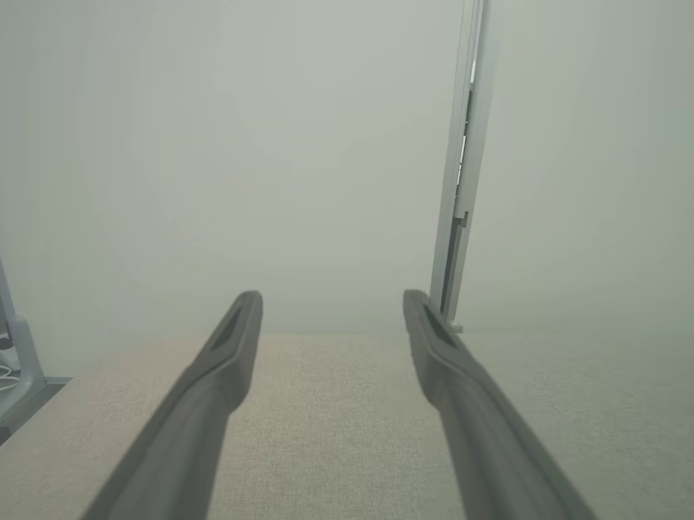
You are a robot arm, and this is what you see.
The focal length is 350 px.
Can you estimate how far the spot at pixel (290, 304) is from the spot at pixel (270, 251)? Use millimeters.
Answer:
~134 millimeters
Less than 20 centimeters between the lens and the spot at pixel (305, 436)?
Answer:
No
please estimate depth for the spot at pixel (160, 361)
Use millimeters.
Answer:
~430 millimeters
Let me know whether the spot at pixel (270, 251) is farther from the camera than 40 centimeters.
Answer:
Yes
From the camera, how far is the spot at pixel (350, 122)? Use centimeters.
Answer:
~71.8 centimeters
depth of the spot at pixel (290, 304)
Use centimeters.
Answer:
~82.2 centimeters
